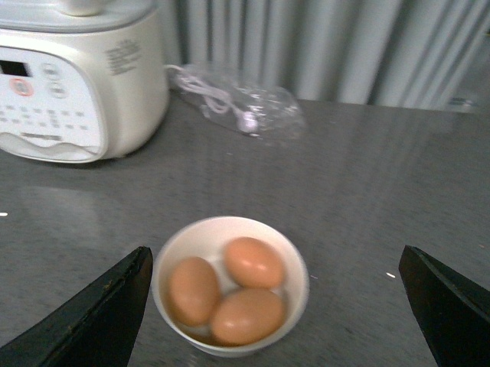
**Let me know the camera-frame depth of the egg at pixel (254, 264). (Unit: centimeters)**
25.3 cm

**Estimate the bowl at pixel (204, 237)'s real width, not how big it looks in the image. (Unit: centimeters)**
11.6 cm

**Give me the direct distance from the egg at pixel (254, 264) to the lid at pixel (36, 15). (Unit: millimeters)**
316 mm

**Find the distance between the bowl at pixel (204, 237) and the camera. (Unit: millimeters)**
274 mm

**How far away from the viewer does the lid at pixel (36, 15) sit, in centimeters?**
29.4 cm

